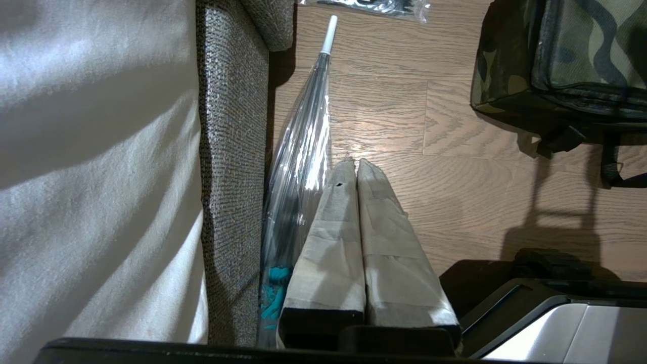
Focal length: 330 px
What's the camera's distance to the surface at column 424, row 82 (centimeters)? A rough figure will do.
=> The camera is 57 cm from the surface at column 424, row 82.
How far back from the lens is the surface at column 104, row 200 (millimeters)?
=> Its depth is about 144 mm.
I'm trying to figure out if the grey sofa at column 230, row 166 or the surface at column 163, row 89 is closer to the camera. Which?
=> The surface at column 163, row 89.
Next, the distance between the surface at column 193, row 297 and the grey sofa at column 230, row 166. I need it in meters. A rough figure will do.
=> It's about 0.12 m.
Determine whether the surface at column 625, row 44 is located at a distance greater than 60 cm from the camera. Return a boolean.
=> False
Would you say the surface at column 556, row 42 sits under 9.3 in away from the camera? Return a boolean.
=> False
